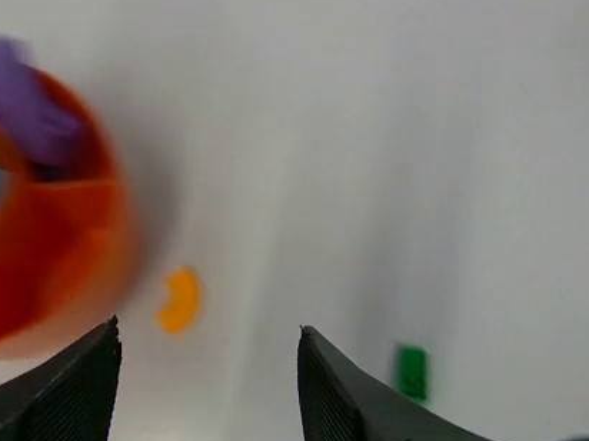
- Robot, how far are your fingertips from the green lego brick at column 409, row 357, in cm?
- 21.1 centimetres.
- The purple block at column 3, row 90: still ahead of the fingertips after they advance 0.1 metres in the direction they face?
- Yes.
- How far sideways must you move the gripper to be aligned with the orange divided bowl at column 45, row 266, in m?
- Left 0.098 metres.
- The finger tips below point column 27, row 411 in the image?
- No.
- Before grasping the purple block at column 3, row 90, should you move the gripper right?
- No.
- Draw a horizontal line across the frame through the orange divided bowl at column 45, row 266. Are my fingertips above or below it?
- Below.
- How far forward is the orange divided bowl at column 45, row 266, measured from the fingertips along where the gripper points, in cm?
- 11.8 centimetres.
